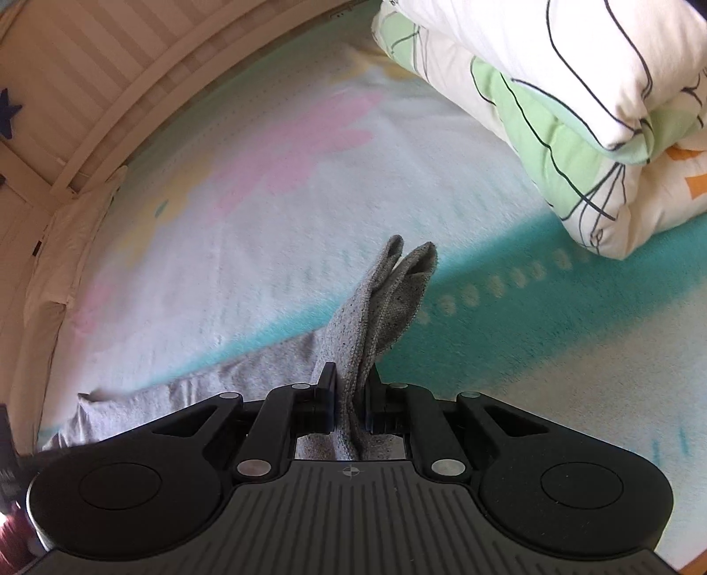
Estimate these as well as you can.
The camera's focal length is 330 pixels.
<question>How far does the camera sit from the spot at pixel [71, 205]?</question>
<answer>about 111.8 centimetres</answer>
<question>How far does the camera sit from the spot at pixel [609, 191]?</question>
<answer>about 12.6 centimetres</answer>
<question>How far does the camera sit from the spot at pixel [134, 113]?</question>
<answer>about 97.4 centimetres</answer>
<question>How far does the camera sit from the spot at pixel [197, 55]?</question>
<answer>about 85.3 centimetres</answer>
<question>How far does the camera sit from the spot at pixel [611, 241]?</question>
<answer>about 14.4 centimetres</answer>
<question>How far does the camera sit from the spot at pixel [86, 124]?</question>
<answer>about 94.2 centimetres</answer>
